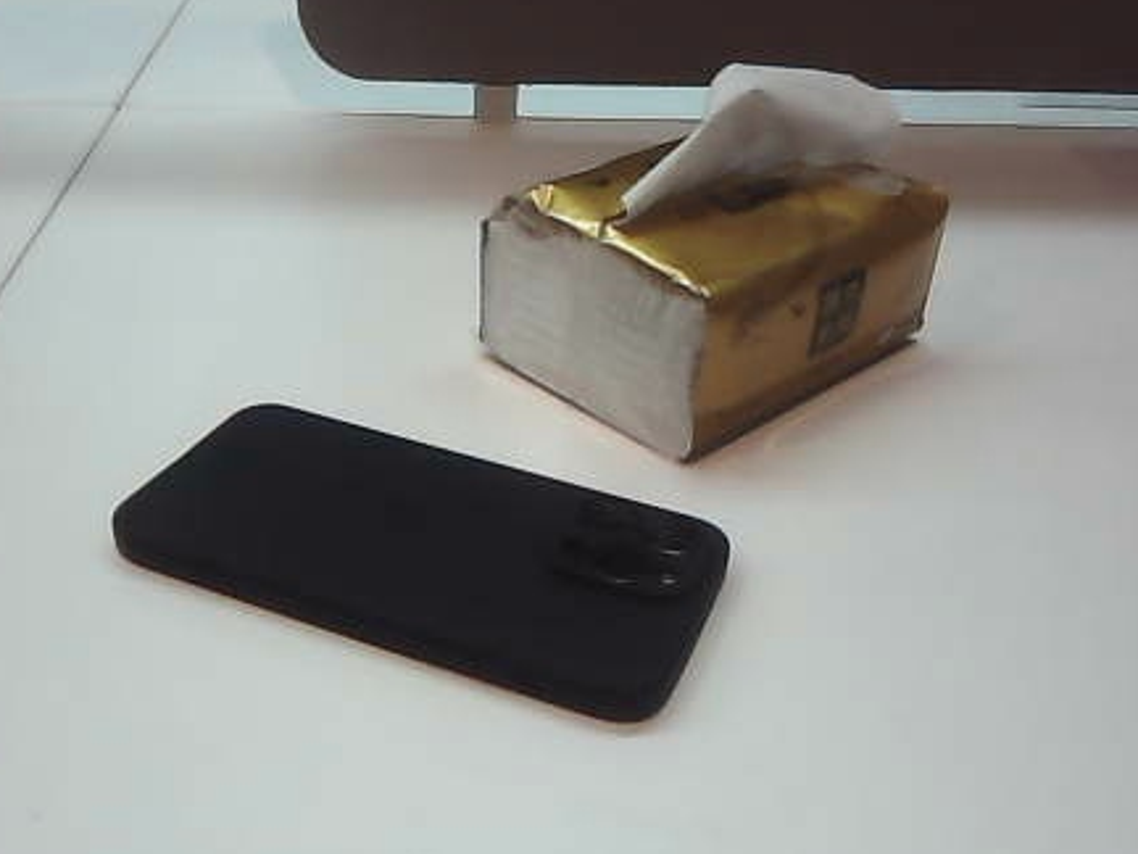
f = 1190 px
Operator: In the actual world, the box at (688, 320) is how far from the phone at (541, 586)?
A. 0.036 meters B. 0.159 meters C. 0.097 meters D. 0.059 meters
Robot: C
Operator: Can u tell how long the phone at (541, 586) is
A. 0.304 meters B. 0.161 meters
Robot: B
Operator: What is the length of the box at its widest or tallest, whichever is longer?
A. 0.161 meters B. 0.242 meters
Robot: A
